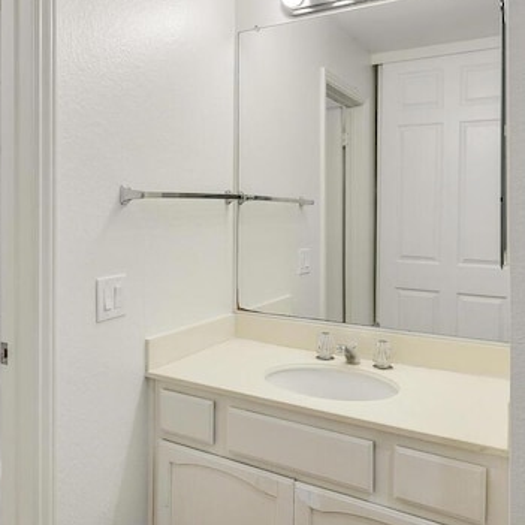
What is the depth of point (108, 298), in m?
1.55
